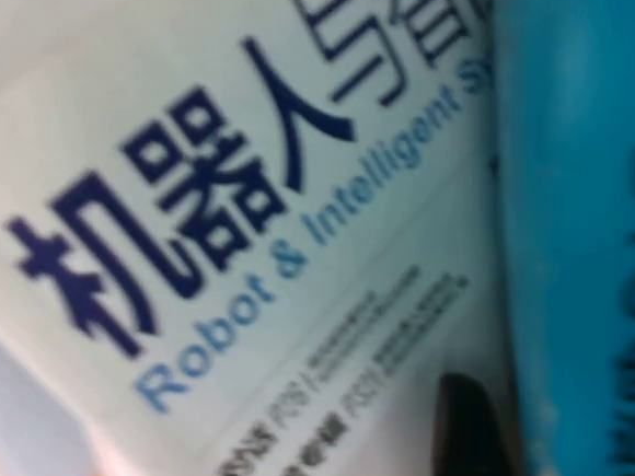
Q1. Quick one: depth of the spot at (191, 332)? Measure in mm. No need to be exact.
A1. 94 mm

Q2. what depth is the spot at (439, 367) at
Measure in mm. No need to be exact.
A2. 113 mm

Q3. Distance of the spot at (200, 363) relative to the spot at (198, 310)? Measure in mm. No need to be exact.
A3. 8 mm

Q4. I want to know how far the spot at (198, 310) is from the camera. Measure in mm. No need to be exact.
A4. 94 mm

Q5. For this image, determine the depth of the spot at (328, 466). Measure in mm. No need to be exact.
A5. 105 mm

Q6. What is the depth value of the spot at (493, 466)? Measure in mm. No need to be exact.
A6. 84 mm

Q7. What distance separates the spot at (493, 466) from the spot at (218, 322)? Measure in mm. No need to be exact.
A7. 42 mm

